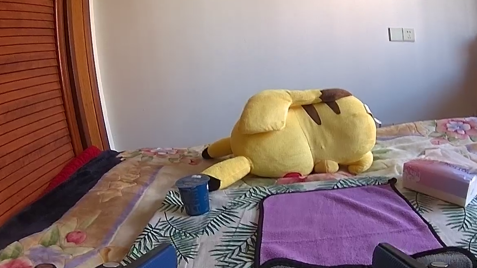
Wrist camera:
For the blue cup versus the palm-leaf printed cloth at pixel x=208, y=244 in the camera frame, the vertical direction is up.
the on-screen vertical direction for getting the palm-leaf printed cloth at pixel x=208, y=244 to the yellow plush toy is up
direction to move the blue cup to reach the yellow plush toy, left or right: right
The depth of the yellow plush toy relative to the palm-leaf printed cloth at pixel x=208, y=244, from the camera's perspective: farther.
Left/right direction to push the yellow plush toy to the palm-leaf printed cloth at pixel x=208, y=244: left.
